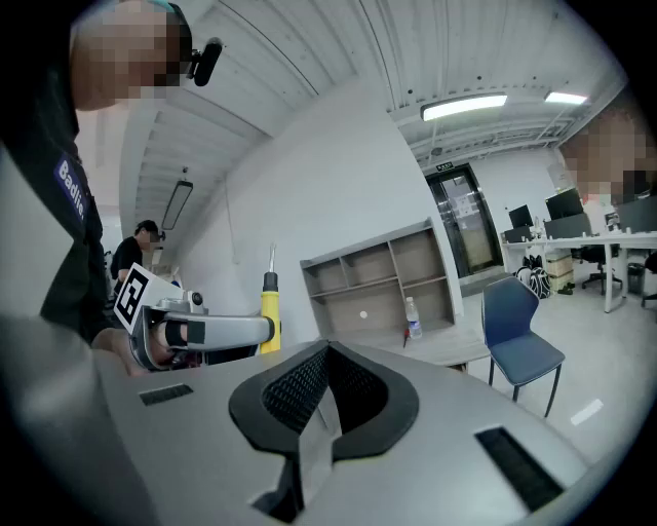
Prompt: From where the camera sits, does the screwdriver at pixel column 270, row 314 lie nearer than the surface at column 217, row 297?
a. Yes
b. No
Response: a

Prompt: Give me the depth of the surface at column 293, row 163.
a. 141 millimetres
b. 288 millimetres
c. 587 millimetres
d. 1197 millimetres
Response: d

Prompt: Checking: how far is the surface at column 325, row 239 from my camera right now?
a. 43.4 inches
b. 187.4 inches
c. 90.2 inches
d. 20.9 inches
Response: a

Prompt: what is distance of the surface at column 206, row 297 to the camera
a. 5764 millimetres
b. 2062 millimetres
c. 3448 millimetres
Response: b

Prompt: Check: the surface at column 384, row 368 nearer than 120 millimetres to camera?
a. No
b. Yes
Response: b

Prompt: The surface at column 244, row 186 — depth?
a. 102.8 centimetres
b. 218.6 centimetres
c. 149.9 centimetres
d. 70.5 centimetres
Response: c

